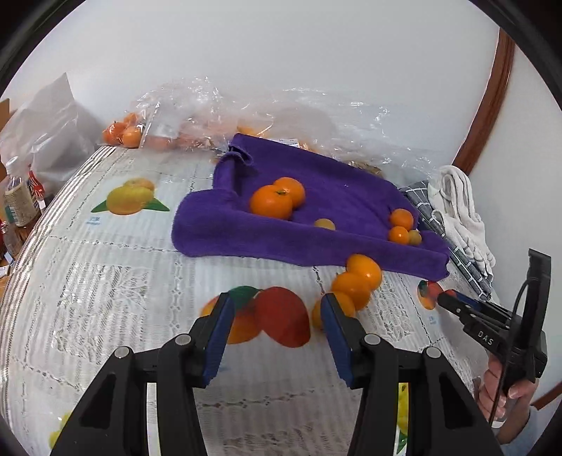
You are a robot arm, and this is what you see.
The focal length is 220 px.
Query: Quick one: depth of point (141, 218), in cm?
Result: Measured from the camera, point (141, 218) is 17.6 centimetres away.
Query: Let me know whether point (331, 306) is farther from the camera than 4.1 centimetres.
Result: Yes.
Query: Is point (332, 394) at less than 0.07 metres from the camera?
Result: No.
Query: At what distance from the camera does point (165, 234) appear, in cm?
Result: The z-distance from the camera to point (165, 234) is 17.3 centimetres.
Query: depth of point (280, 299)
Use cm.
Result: The camera sees point (280, 299) at a depth of 16.7 centimetres.
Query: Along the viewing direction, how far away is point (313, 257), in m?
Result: Point (313, 257) lies at roughly 0.197 metres from the camera.
